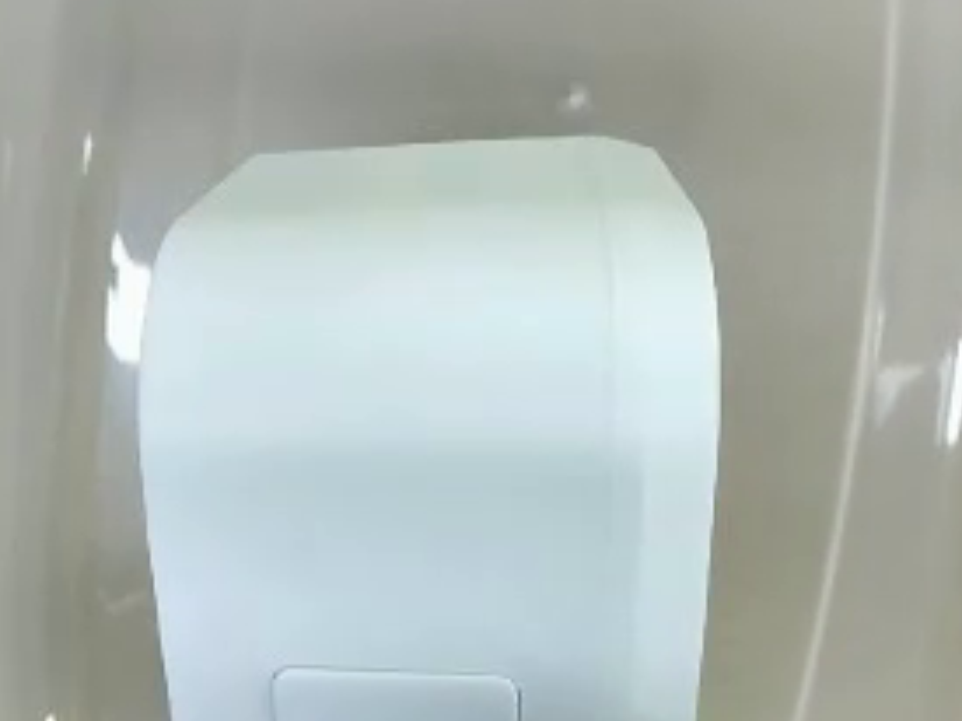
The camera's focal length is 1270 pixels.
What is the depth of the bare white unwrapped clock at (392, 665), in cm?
10.0
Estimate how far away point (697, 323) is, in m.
0.089
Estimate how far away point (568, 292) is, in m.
0.088
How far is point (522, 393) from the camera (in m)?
0.088
